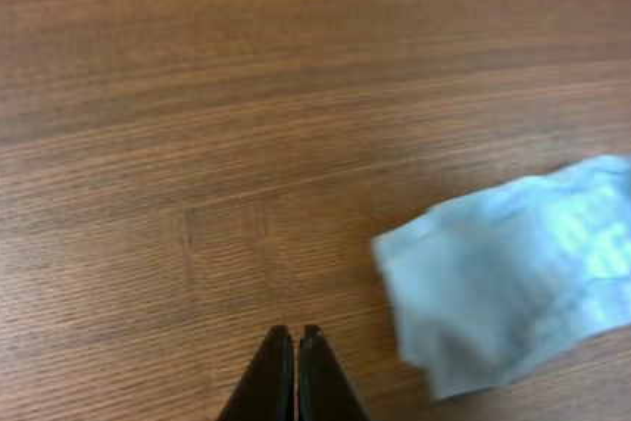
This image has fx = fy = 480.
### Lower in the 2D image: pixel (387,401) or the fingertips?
In the 2D image, pixel (387,401) appears lower than the fingertips.

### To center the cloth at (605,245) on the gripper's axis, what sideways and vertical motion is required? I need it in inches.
It's 5.3 in right and 1.8 in down in the gripper's frame.

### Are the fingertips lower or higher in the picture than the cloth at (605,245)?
In the picture, the fingertips appear lower than the cloth at (605,245).

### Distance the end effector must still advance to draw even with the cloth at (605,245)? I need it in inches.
About 4.0 in along the axis.

